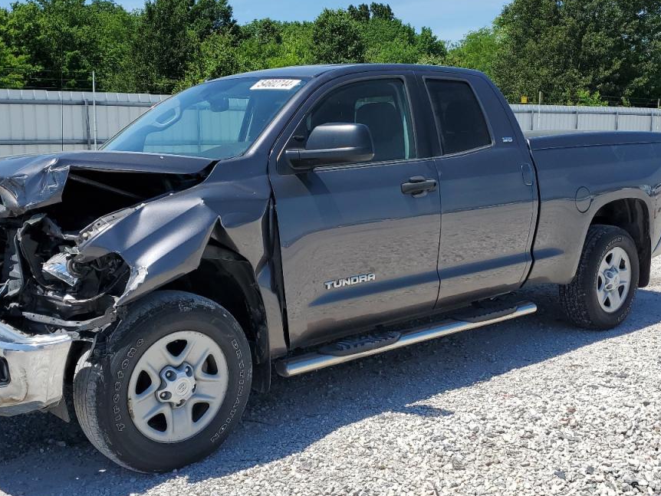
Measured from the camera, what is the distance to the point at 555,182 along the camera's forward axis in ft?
17.9

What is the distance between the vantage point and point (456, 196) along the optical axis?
187 inches

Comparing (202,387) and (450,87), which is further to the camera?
(450,87)

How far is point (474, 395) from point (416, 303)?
2.12ft

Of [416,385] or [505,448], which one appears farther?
[416,385]

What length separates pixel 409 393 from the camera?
4.70 m

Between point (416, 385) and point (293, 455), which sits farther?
point (416, 385)

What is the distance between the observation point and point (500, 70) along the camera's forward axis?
183 ft

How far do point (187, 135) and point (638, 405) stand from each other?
3046 mm

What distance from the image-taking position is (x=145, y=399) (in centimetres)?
348

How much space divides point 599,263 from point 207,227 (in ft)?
11.5

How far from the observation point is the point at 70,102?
18.9m

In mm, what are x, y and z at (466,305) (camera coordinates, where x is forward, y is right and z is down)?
(5167, 909, 385)

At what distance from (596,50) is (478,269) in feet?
161

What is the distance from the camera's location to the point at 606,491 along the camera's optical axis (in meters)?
3.41

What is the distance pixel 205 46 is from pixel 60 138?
107 feet

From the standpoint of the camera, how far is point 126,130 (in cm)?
505

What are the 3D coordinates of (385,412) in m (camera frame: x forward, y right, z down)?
(4.38, 0.31, 0.94)

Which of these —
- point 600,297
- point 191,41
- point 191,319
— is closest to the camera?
point 191,319

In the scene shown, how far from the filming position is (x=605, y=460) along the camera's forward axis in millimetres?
3731

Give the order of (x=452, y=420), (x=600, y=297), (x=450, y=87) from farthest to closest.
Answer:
(x=600, y=297) → (x=450, y=87) → (x=452, y=420)

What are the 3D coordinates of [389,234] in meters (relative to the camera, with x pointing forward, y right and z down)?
(4.39, 0.33, -0.07)

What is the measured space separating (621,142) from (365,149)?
3028 millimetres
